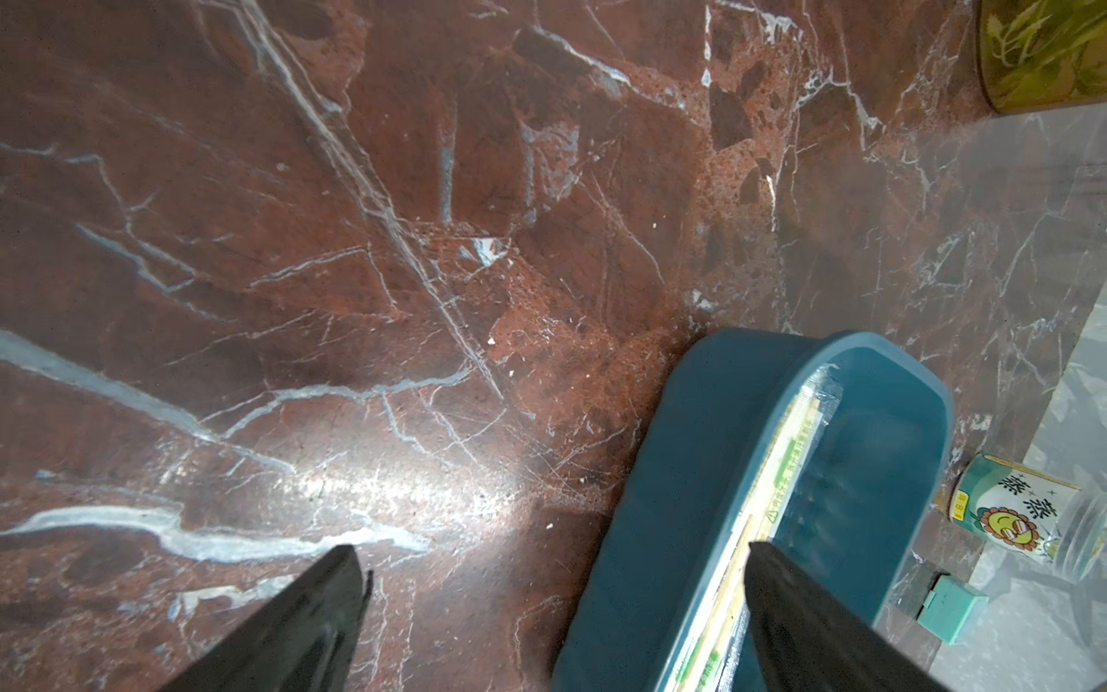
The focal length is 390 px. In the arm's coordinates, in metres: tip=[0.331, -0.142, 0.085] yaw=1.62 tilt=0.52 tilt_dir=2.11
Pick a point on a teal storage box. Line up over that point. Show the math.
Teal storage box: pixel (866, 486)
Spot straight below the gripper: (471, 437)
Error right in the picture ≈ 0.221 m
Error up in the picture ≈ -0.060 m
Picture right, in the arm's axes = (cos(yaw), sin(yaw)) = (cos(1.62), sin(1.62)) = (-0.049, 0.999)
Picture up, in the arm's axes = (-sin(yaw), cos(yaw)) = (-0.999, -0.049)
Move = error right × picture right + error up × picture up = 0.221 × (-0.049, 0.999) + (-0.060) × (-0.999, -0.049) = (0.049, 0.224) m
Target = tip + move = (0.331, -0.142) + (0.049, 0.224) = (0.380, 0.082) m
Length of the move = √(0.049² + 0.224²) = 0.229 m
Lined up to begin with (within 0.02 m)? 0.229 ≥ 0.02, so no
